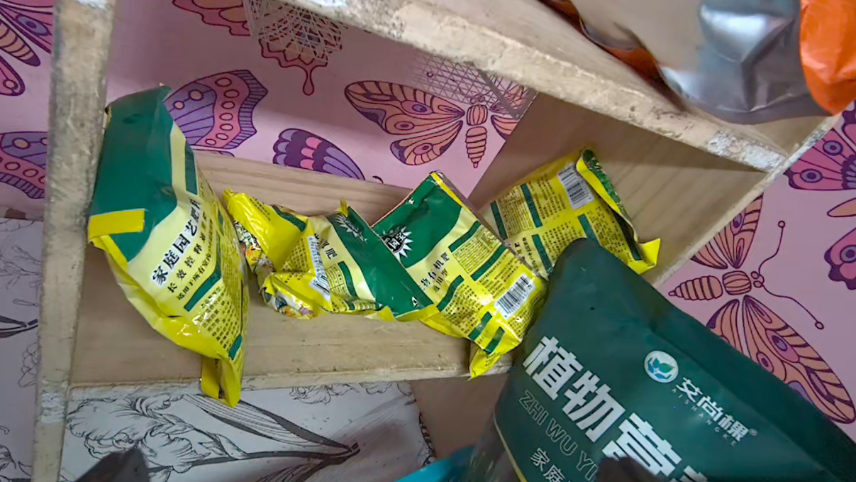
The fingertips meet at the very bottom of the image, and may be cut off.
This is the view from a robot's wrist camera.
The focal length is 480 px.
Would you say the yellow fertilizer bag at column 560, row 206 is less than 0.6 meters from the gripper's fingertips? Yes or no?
yes
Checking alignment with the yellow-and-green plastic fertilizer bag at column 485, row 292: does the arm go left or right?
right
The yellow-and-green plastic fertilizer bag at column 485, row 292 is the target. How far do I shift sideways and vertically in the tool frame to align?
0.089 meters to the right / 0.131 meters down
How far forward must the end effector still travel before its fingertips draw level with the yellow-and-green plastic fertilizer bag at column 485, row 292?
0.241 meters
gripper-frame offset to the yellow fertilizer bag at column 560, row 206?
0.159 meters to the right / 0.089 meters down / 0.296 meters forward
